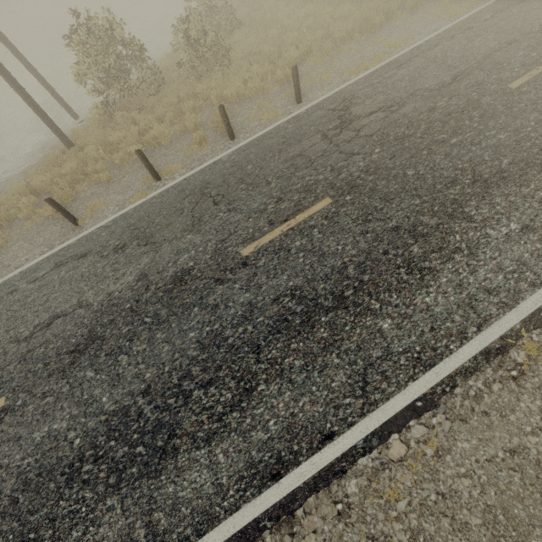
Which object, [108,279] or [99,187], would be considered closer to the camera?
[108,279]

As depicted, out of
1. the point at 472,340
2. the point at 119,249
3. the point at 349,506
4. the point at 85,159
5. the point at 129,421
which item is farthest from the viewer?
the point at 85,159

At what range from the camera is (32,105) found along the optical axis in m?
8.95

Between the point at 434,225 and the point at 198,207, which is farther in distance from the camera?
the point at 198,207

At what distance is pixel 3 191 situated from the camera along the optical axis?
10531 mm

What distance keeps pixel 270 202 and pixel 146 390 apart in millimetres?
4427

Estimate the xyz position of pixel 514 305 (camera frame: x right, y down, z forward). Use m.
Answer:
(3.64, 0.51, 4.05)

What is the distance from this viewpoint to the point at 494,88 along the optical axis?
6.46 metres

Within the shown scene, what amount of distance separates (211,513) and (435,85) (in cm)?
1009

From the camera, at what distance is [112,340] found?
17.0 ft

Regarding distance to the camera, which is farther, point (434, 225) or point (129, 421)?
point (434, 225)

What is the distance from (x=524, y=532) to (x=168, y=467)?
4381 mm

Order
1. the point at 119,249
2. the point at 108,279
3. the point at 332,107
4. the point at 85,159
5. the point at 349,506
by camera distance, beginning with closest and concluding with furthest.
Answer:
the point at 349,506, the point at 108,279, the point at 119,249, the point at 332,107, the point at 85,159

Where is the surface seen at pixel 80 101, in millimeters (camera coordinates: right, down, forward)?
(-9937, -8836, 14102)

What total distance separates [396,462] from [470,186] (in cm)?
495

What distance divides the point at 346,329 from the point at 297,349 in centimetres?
86

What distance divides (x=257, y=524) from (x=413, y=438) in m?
2.32

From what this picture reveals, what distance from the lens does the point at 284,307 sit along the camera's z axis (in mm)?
4758

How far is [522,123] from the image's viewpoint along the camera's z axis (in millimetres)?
5711

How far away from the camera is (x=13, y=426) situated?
4.73 m

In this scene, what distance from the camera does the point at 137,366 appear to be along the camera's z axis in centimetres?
480

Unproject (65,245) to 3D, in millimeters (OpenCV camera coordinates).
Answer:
(-5500, -692, 7258)

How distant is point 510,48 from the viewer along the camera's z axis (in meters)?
7.15
